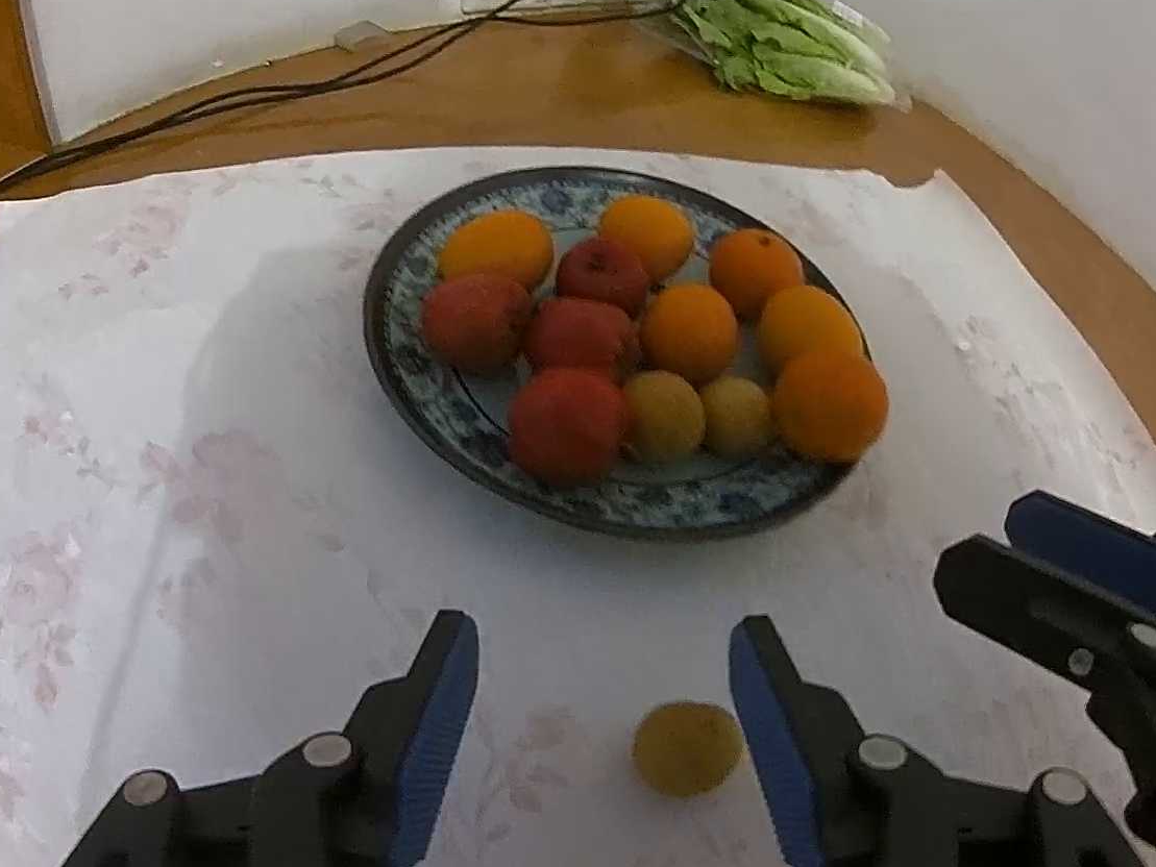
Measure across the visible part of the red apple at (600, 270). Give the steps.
Real size ≈ 3.0 cm
Edge pixels: (561, 259), (651, 286)
Size in pixels = √((651 - 561)² + (286 - 259)²) = 94 px
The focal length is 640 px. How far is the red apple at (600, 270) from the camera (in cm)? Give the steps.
Distance = focal length × real size / size in pixels = 640 × 3.0 / 94 = 20.4 cm
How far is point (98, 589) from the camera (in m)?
0.135
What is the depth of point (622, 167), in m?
0.305
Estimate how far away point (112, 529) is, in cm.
14.5
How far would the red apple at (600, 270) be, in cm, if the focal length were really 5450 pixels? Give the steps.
Distance = focal length × real size / size in pixels = 5450 × 3.0 / 94 = 173.9 cm
